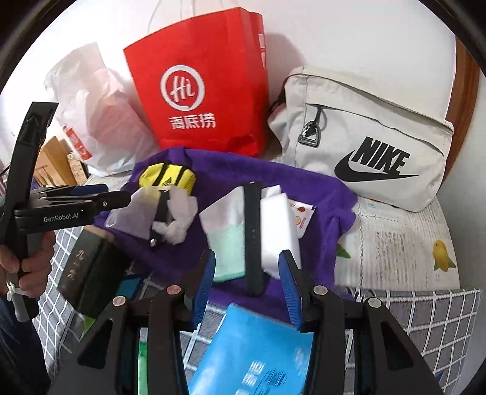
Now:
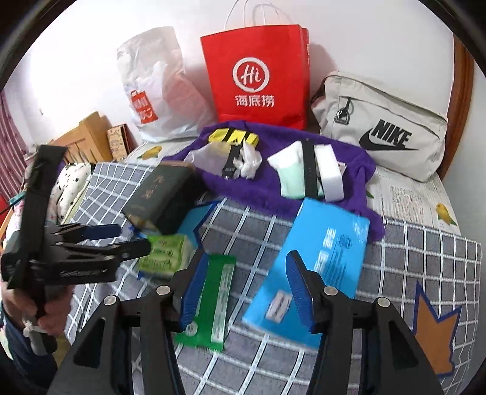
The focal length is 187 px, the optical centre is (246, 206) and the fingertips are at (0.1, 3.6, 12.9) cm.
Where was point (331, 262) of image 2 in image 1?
out of view
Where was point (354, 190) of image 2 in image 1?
[322, 251]
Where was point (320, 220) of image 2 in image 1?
[244, 346]
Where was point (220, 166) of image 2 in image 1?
[148, 223]
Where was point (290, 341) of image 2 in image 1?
out of view
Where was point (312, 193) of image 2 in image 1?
[255, 270]
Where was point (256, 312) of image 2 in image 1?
out of view
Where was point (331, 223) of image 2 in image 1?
[261, 350]
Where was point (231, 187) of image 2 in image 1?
[157, 256]
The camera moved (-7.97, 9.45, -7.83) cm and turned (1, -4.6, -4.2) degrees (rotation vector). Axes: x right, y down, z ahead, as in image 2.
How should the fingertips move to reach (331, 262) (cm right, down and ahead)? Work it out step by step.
In image 1: out of view, so can't triangulate
Estimated depth ~ 15.7 cm
Right of the camera ~ 7.9 cm
Down from the camera ~ 5.2 cm
From the fingertips = (right, down, depth) - fingertips = (7.9, 5.2, 15.7) - (0.1, 3.6, 12.9) = (7.8, 1.6, 2.8) cm
Would the fingertips close on that exact spot? no
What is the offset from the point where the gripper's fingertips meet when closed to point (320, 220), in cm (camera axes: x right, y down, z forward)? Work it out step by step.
In image 1: (244, 346)
Lens distortion: too large to triangulate
Estimated depth ~ 19.2 cm
Right of the camera ~ 7.9 cm
Down from the camera ~ 1.5 cm
From the fingertips = (right, down, depth) - fingertips = (7.9, 1.5, 19.2) - (0.1, 3.6, 12.9) = (7.8, -2.1, 6.3) cm
Would the fingertips close on that exact spot? no
